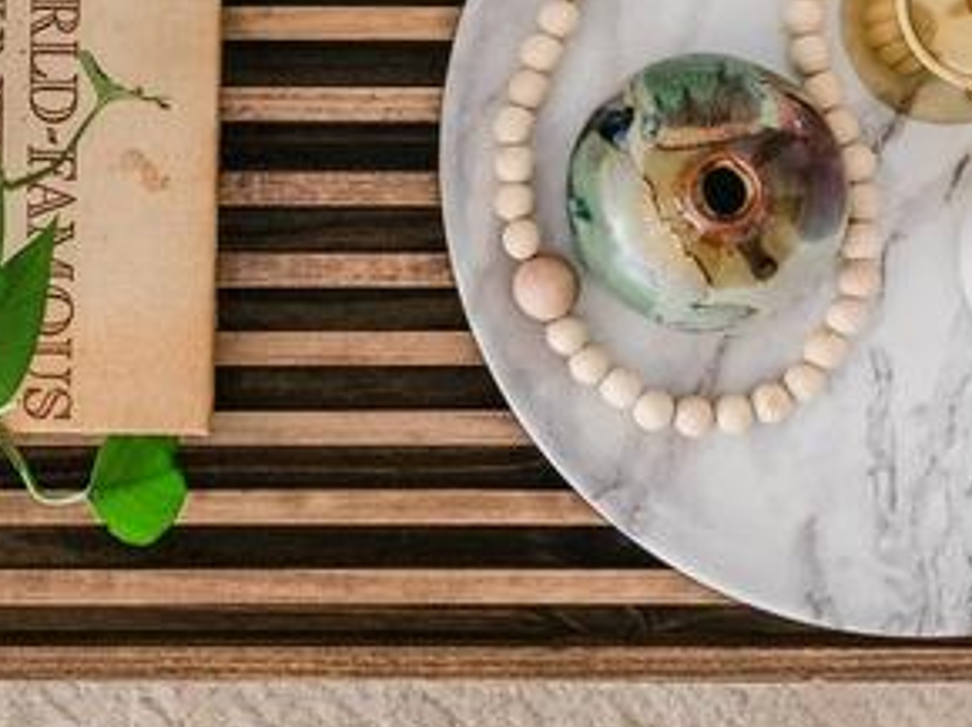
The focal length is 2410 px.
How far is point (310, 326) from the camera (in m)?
0.939
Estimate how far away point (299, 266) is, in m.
0.931
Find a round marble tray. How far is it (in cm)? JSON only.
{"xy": [926, 383], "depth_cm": 92.0}
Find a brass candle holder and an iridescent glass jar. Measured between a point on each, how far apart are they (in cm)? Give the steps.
Brass candle holder: pixel (960, 15), depth ≈ 89.4 cm
Iridescent glass jar: pixel (705, 192), depth ≈ 85.3 cm
Gap across the image ≈ 12.0 cm
Depth gap = 89.4 - 85.3 = 4.1 cm
Distance = sqrt(gap across the image^2 + depth gap^2) = sqrt(12.0^2 + 4.1^2) = 12.7 cm
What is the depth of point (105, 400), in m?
0.905
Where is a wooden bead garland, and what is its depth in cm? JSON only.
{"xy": [819, 92], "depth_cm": 91.7}
